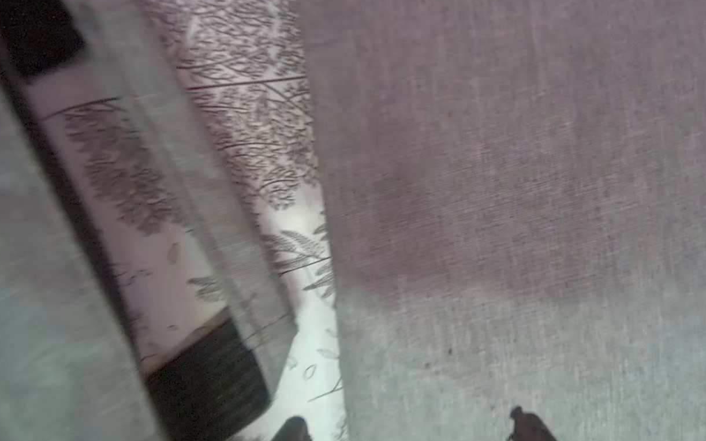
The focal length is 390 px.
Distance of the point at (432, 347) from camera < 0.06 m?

No

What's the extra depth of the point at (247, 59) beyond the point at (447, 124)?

0.025 m

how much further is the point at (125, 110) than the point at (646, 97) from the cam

0.034 m

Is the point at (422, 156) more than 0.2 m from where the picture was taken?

No

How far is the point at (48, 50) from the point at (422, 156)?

0.121 m

